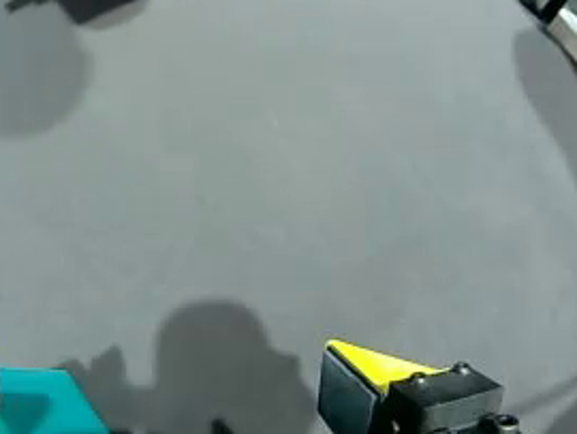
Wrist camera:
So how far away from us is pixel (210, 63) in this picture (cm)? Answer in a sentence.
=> Pixel (210, 63) sits 34.1cm from the camera.
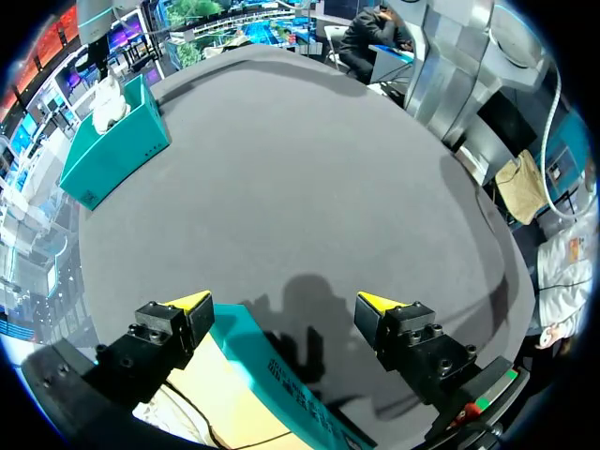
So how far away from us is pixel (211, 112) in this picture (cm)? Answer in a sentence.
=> Pixel (211, 112) sits 43.4cm from the camera.
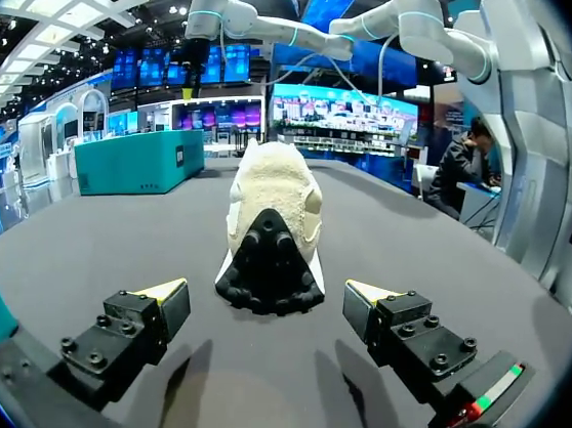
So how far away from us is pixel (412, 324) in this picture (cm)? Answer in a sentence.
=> Pixel (412, 324) sits 6.2cm from the camera.
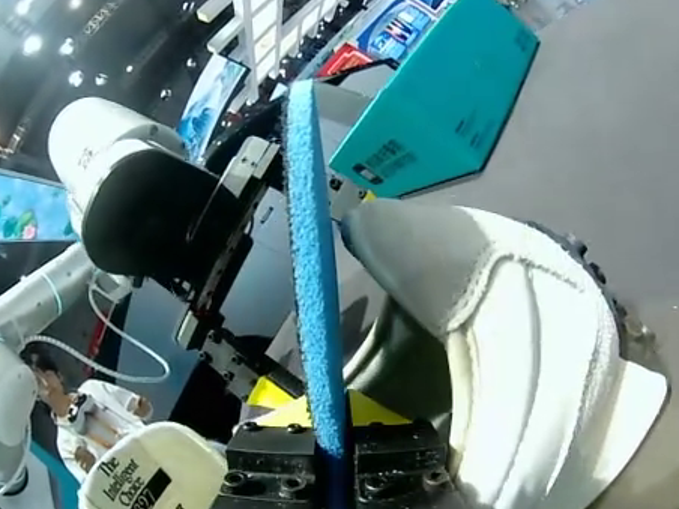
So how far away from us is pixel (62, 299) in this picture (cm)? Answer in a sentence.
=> Pixel (62, 299) sits 44.3cm from the camera.
